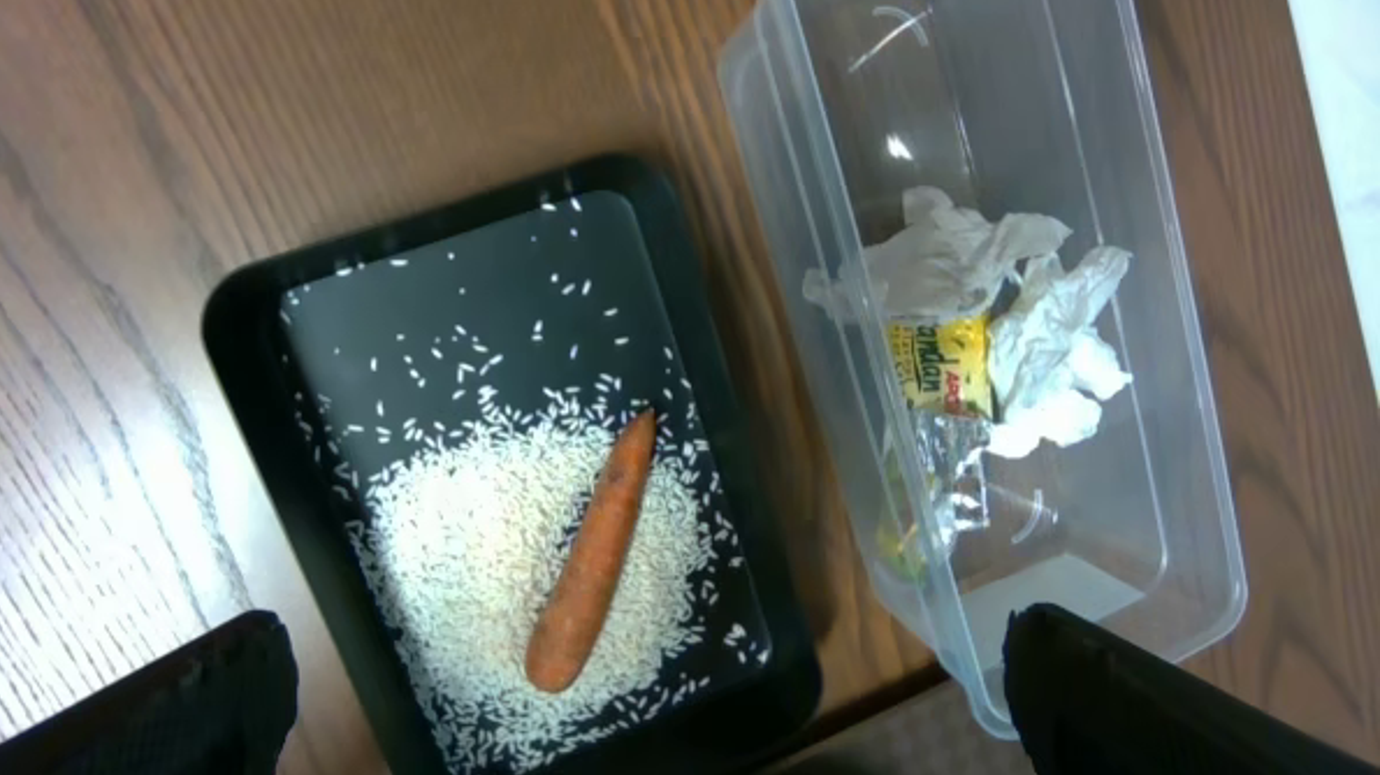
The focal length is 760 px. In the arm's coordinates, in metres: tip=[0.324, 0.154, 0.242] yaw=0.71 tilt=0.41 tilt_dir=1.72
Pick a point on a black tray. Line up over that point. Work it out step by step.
Black tray: at (321, 309)
Going straight down, the gripper lands at: (513, 394)
Error right in the picture ≈ -0.080 m
Error up in the picture ≈ 0.037 m
Picture right, in the arm's axes = (cos(yaw), sin(yaw)) = (cos(0.71), sin(0.71)) = (0.758, 0.652)
Picture up, in the arm's axes = (-sin(yaw), cos(yaw)) = (-0.652, 0.758)
Move = error right · picture right + error up · picture up = -0.080 · (0.758, 0.652) + 0.037 · (-0.652, 0.758) = (-0.085, -0.024) m
Goal = tip + move = (0.324, 0.154) + (-0.085, -0.024) = (0.239, 0.130) m
Length of the move = √((-0.085)² + (-0.024)²) = 0.088 m
Lined up before the move (within 0.02 m)? 0.088 ≥ 0.02, so no
